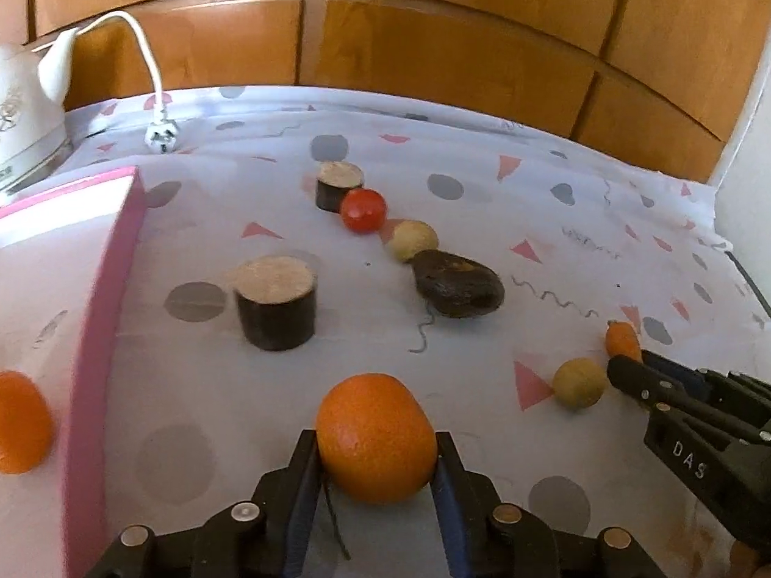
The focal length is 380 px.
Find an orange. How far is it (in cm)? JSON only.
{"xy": [375, 435], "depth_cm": 10.3}
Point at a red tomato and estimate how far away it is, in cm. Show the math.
Location: (365, 207)
Opposite edges: (340, 210), (386, 210)
Apparent size = 386 - 340 = 46 px
Real size: about 2.8 cm
Distance from the camera = focal length * real size / apparent size = 380 * 2.8 / 46 = 23.1 cm
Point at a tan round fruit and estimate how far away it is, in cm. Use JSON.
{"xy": [578, 380], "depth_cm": 15.3}
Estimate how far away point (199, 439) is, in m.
0.124
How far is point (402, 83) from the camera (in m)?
0.375
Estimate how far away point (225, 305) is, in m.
0.167
